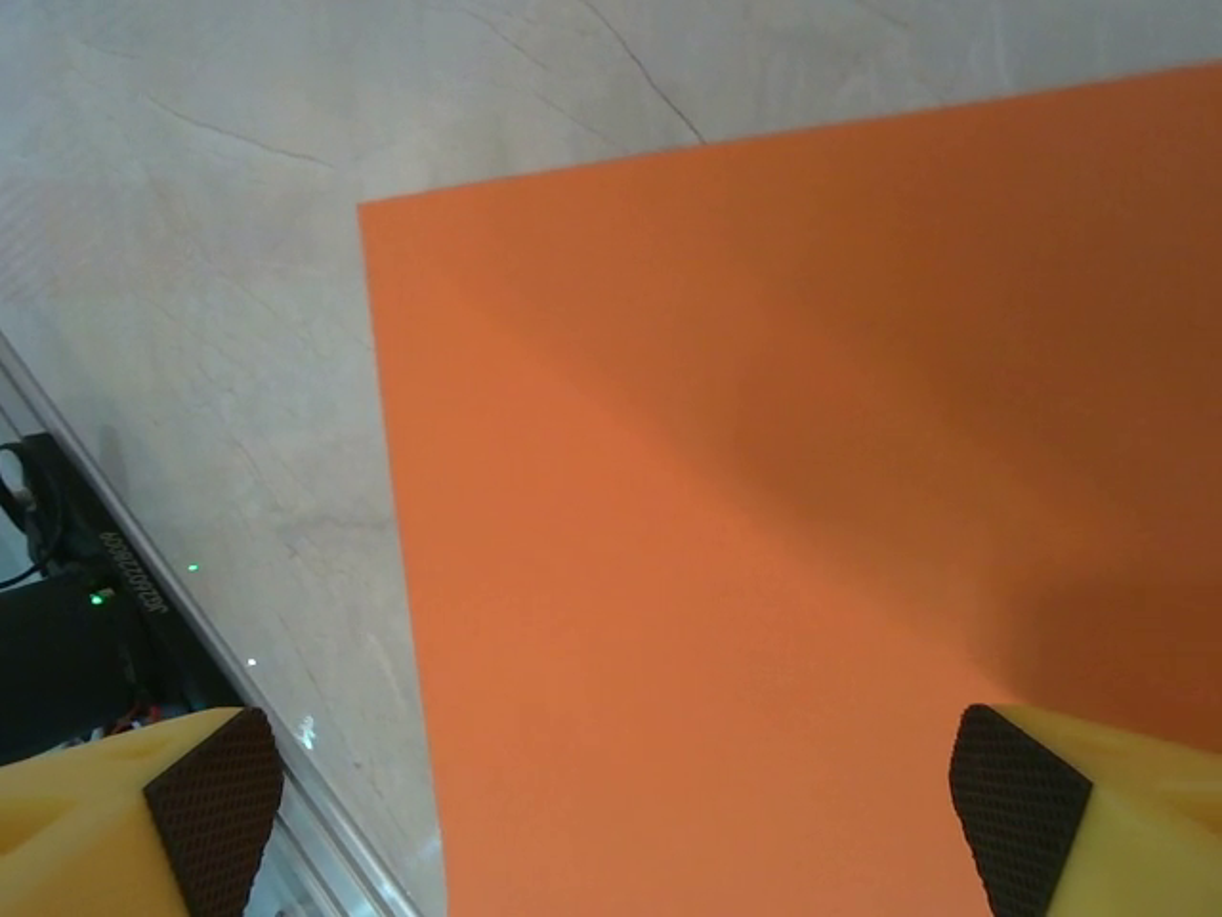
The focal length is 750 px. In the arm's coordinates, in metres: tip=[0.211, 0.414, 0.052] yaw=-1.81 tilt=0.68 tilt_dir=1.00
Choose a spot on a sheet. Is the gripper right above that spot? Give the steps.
Sheet: at (762, 499)
Spot straight below the gripper: (760, 624)
Error right in the image ≈ -0.001 m
Error up in the image ≈ 0.021 m
Image right, in the arm's axes = (cos(yaw), sin(yaw)) = (cos(-1.81), sin(-1.81)) = (-0.237, -0.972)
Image up, in the arm's axes = (-sin(yaw), cos(yaw)) = (0.972, -0.237)
Move = error right · image right + error up · image up = -0.001 · (-0.237, -0.972) + 0.021 · (0.972, -0.237) = (0.021, -0.004) m
New position = tip + move = (0.211, 0.414) + (0.021, -0.004) = (0.232, 0.410) m
Length of the move = √(0.021² + (-0.004)²) = 0.021 m
Lined up (within 0.02 m)? 0.021 ≥ 0.02, so no
